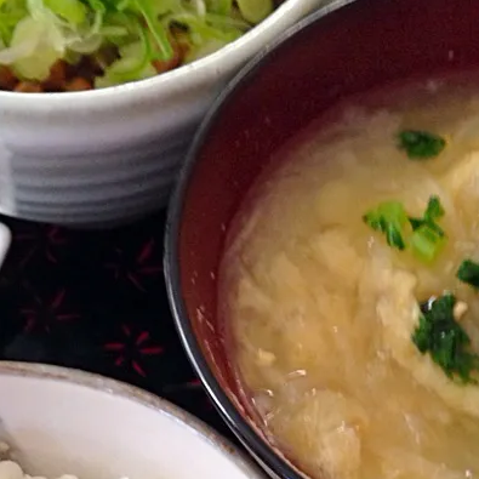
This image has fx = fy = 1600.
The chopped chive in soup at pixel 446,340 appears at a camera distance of 27.1 cm.
